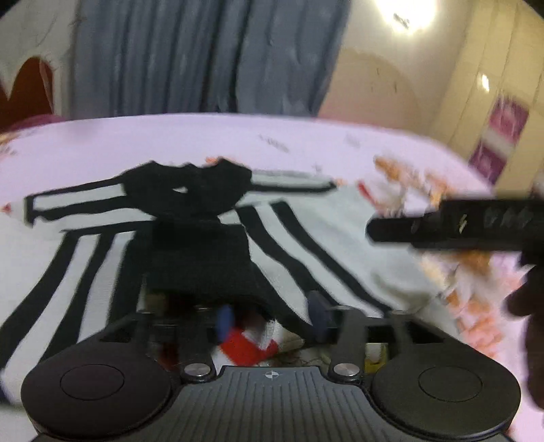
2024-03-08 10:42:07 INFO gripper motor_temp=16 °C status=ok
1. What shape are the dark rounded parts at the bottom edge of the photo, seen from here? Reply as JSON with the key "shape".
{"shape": "oval"}
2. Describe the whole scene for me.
A piece of cloth with bold dark and white stripes lies bunched up on a pale, pink-patterned surface. Black parts of a gripper show along the bottom and right side. The background is blurry, with grey-blue vertical folds or panels and a bright area to the right.
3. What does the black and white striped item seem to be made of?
It seems to be made of soft fabric.
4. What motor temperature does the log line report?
The log line reports a motor temperature of 16 °C.
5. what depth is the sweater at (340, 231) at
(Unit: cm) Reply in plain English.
Estimated at 25.5 centimeters.
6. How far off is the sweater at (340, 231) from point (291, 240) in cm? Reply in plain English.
approx 5.9 centimeters
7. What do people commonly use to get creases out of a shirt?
A clothes iron
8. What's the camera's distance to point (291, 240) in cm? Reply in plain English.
Its depth is about 22.9 centimeters.
